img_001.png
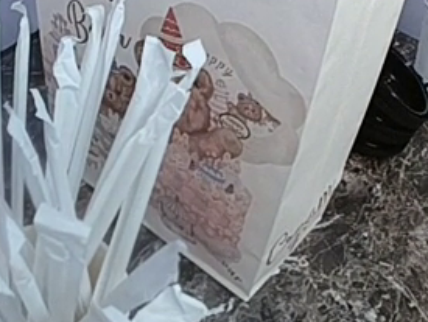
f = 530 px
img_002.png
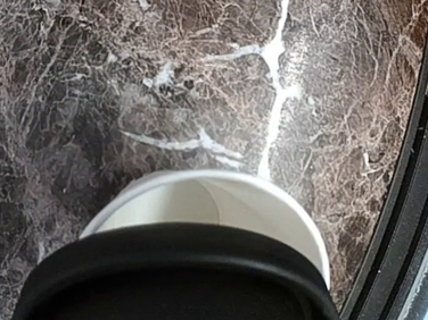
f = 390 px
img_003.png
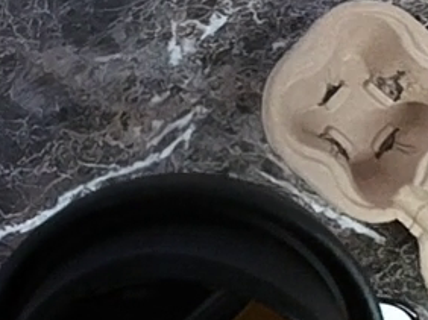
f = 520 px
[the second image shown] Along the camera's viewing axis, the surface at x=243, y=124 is 22.7 cm out.
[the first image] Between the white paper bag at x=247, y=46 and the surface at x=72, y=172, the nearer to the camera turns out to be the surface at x=72, y=172.
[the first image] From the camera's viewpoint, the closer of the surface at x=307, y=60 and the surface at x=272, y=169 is the surface at x=307, y=60.
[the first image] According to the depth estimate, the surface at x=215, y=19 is 26.1 cm from the camera.
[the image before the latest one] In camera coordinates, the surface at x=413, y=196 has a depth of 26.1 cm.
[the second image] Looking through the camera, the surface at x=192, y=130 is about 22.1 cm away.
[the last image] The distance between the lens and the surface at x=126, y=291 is 9.3 cm.
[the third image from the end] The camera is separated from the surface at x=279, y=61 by 25.3 cm.
